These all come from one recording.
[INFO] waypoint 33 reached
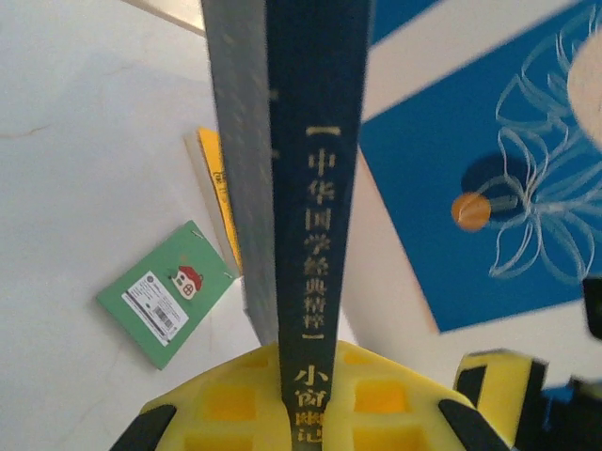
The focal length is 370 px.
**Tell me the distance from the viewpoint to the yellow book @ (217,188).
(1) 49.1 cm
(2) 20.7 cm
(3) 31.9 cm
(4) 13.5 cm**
1

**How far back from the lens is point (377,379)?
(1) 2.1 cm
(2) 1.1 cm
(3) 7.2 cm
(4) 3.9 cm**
3

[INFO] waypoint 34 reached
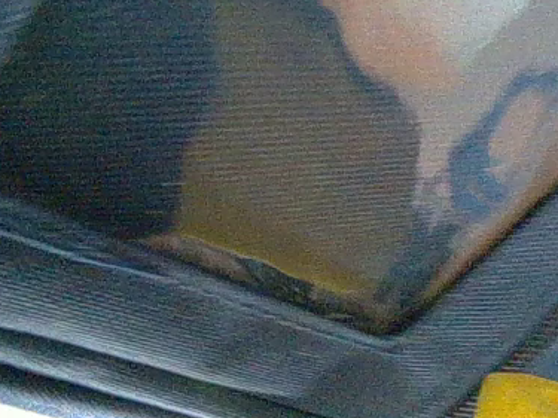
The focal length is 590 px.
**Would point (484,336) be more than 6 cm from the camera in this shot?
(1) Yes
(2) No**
1

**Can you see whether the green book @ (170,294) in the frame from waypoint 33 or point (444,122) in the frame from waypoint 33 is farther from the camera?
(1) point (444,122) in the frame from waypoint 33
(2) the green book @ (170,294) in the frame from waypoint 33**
1

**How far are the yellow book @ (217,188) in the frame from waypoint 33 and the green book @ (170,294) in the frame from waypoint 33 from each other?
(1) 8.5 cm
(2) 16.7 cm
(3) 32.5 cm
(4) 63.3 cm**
2

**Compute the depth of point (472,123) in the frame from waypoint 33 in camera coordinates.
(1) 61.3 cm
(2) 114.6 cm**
1

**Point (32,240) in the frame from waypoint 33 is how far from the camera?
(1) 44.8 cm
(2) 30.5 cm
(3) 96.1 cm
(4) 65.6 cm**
2

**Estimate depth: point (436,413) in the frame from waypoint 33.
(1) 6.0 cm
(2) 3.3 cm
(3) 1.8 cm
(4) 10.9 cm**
1

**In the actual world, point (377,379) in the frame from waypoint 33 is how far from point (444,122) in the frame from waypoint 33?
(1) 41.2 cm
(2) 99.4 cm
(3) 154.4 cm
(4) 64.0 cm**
4

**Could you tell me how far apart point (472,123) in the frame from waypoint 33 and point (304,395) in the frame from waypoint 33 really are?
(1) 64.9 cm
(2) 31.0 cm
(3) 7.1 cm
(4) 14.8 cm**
1

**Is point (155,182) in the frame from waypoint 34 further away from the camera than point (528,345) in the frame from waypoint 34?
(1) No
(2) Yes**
1

